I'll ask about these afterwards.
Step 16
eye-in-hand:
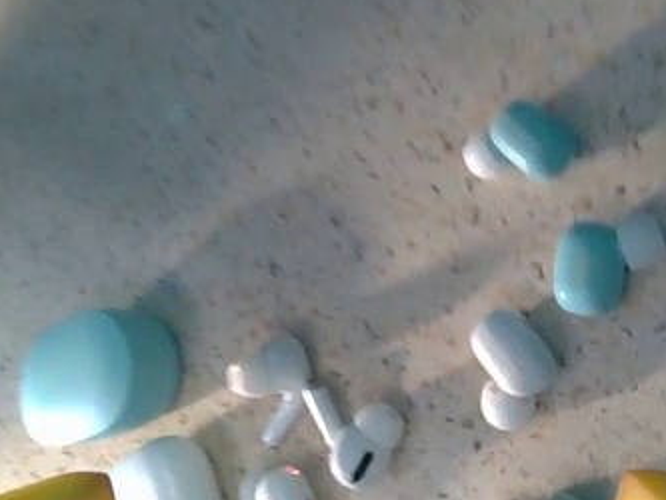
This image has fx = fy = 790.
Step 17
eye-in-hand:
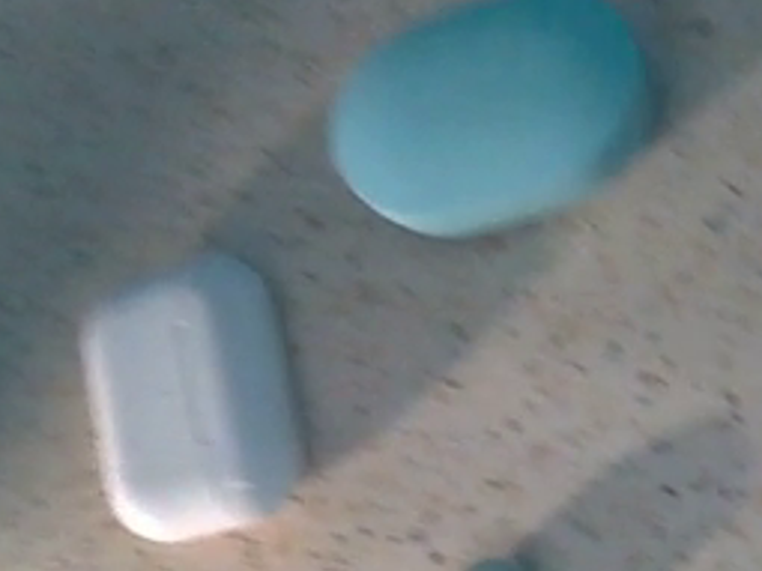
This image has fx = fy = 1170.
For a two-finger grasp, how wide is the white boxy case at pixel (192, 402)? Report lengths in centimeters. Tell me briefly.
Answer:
Something like 4.5 cm.
